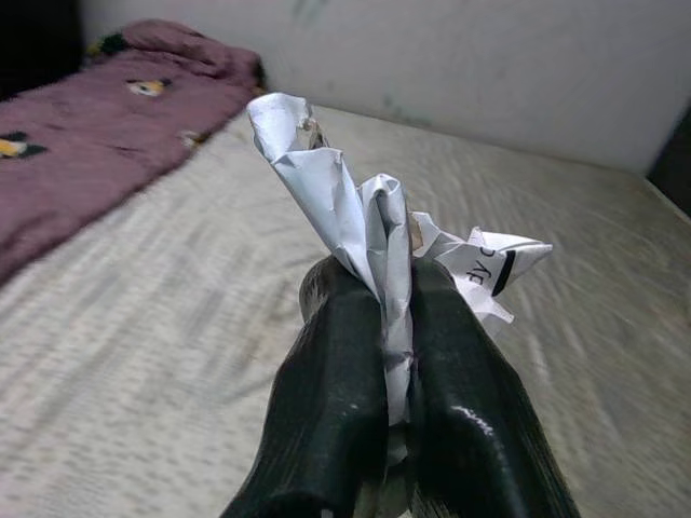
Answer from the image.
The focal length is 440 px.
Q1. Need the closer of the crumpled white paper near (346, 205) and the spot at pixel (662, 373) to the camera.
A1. The crumpled white paper near (346, 205).

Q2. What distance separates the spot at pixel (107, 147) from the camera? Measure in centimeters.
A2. About 86.4 cm.

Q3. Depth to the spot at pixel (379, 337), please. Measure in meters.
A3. About 0.063 m.

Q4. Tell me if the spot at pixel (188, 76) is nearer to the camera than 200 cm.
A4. Yes.

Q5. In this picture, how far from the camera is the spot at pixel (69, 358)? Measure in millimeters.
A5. About 499 mm.

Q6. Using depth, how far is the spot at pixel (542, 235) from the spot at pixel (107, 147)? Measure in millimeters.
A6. About 901 mm.

